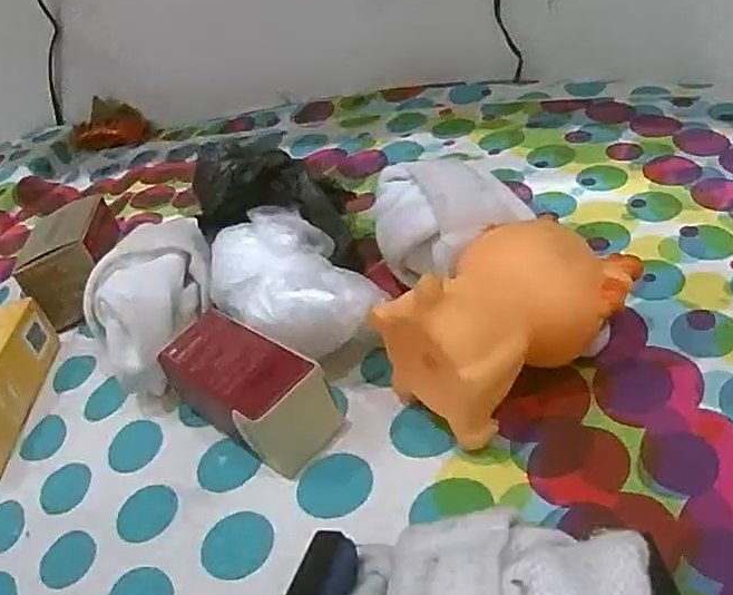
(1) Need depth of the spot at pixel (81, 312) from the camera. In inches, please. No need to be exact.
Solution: The camera is 13in from the spot at pixel (81, 312).
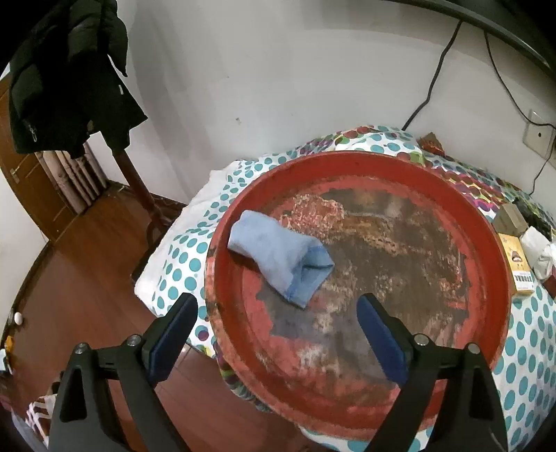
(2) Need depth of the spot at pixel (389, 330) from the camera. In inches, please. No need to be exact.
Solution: The camera is 3in from the spot at pixel (389, 330).
